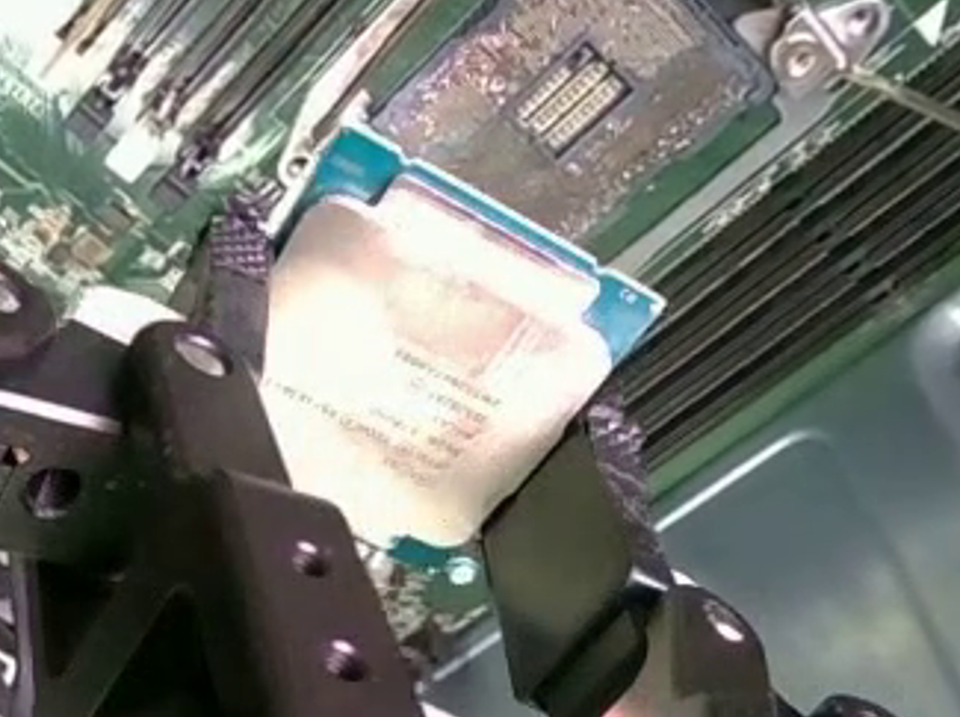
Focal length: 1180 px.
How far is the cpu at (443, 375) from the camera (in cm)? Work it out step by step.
Real size ≈ 4.2 cm
Endpoints: (270, 272), (554, 442)
Size in pixels = √((554 − 270)² + (442 − 272)²) = 331 px
Depth = focal length × real size ÷ size in pixels = 1180 × 4.2 ÷ 331 = 15.0 cm
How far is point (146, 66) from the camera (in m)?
0.224
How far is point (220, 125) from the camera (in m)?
0.231
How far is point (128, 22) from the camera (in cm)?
21.9
